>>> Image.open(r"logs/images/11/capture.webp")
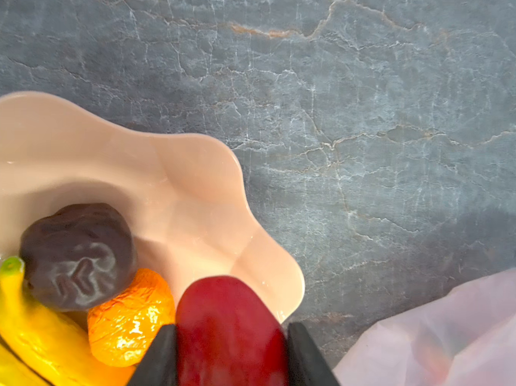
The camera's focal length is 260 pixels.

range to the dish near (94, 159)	143 mm.
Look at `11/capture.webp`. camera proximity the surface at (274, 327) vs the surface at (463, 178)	The surface at (274, 327).
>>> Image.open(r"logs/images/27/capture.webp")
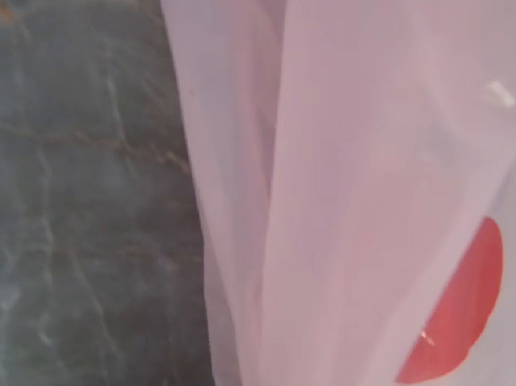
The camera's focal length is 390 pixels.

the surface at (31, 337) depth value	84 mm.
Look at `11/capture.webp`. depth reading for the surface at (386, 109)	281 mm.
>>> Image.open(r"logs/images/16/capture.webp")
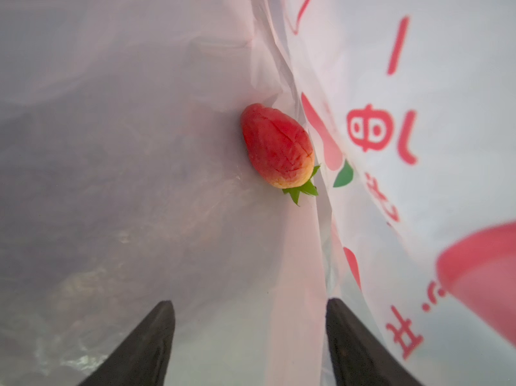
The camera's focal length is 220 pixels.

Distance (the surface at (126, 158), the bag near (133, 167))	6 mm.
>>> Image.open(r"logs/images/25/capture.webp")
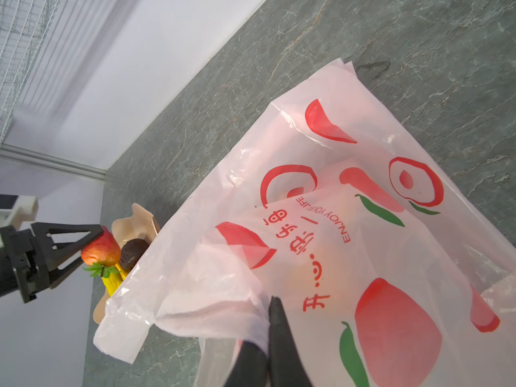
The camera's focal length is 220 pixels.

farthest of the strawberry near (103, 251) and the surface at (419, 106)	The strawberry near (103, 251).
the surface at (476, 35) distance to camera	210 mm.
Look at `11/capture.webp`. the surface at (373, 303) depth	297 mm.
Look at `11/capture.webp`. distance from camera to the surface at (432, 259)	327 mm.
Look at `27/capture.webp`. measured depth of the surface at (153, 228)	92 mm.
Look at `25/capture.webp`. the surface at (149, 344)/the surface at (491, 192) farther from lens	The surface at (149, 344).
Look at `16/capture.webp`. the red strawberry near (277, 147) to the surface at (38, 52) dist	133 mm.
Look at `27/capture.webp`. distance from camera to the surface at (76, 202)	86 mm.
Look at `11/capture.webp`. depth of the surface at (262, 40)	221 mm.
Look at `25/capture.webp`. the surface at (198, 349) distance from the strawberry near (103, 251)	226 mm.
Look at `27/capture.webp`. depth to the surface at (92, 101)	87 mm.
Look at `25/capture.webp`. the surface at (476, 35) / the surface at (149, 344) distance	663 mm.
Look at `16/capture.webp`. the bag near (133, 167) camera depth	121 mm.
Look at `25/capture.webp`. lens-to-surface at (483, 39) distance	205 mm.
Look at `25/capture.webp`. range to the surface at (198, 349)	363 mm.
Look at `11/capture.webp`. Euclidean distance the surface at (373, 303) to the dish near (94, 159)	299 mm.
